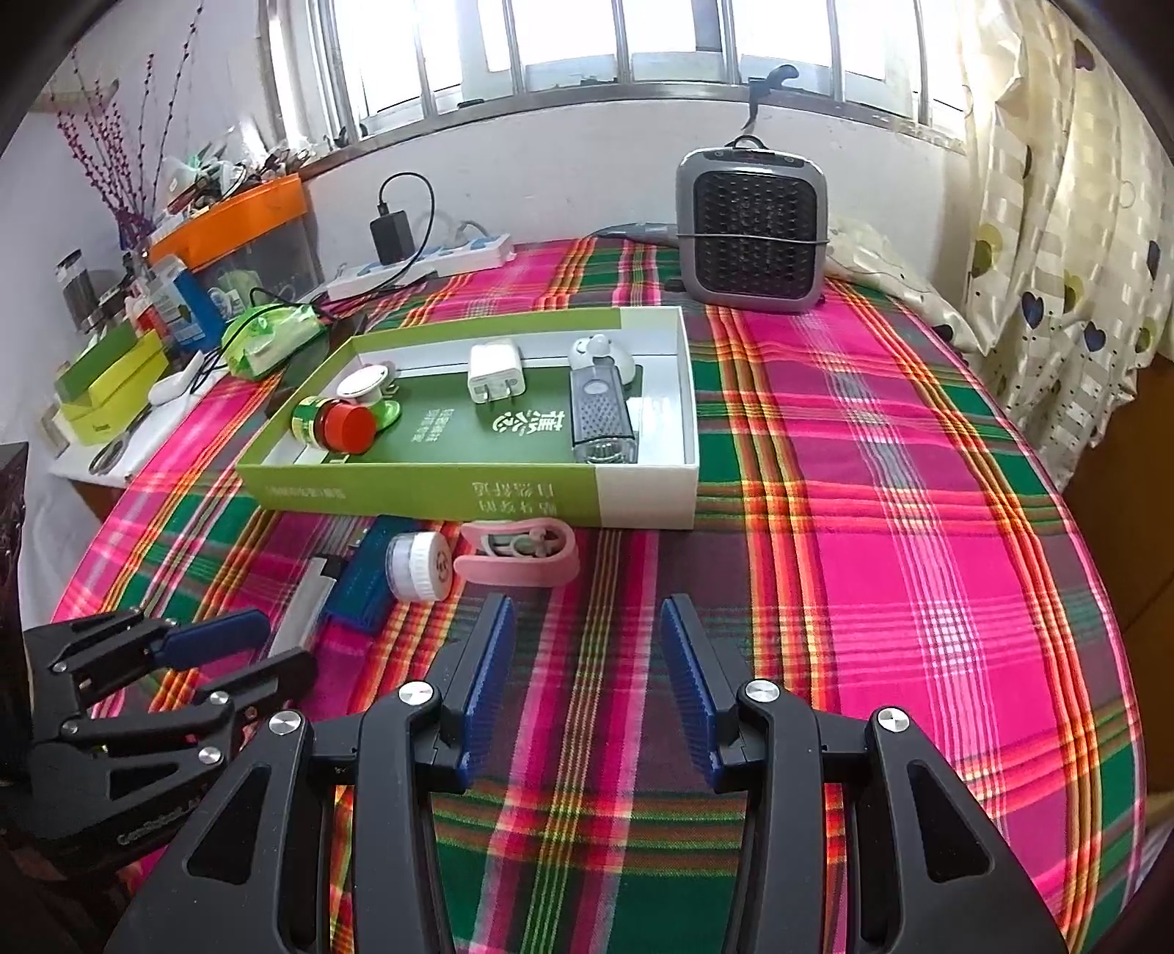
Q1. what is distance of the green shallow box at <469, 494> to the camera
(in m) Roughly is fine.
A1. 0.18 metres

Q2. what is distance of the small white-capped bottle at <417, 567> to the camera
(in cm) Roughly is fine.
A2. 15 centimetres

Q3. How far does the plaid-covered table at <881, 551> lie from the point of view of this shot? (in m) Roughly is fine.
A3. 0.16 metres

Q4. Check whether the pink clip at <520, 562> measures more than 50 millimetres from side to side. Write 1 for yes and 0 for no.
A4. 0

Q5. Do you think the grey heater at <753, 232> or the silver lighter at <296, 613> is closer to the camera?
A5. the silver lighter

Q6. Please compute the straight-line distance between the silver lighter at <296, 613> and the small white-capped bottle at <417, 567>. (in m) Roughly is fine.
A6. 0.07 metres

